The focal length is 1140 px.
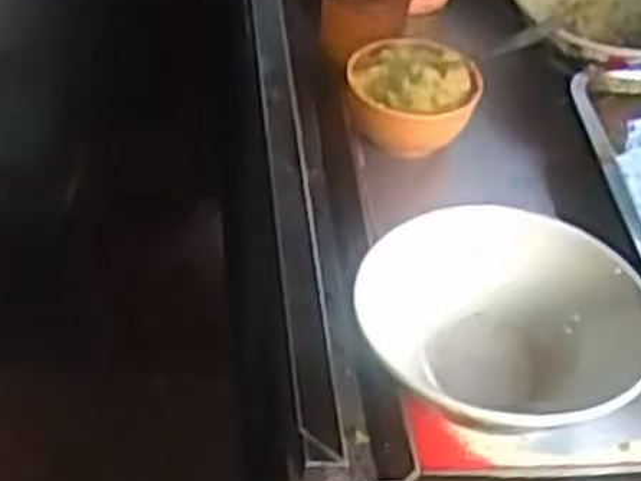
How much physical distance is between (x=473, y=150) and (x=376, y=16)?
113 mm

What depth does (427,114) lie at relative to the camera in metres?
0.75

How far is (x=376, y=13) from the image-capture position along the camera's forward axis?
79.7 centimetres

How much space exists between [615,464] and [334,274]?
0.651 feet

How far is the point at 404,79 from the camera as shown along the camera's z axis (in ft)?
2.48

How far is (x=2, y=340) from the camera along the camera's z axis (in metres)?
1.67

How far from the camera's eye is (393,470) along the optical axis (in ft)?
1.92

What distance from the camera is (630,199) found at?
732 millimetres

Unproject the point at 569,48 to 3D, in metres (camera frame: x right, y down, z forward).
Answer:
(0.173, -0.133, 0.815)

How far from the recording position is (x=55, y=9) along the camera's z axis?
137.4cm

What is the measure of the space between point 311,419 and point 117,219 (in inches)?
48.89

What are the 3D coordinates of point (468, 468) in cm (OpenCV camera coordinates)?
(7.8, 12.1, 60.4)

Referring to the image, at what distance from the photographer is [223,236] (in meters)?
1.79

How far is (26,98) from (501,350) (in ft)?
2.99

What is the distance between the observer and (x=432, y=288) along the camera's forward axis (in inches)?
25.26

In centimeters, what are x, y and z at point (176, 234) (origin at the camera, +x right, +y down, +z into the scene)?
(-22.8, -0.9, 179.6)
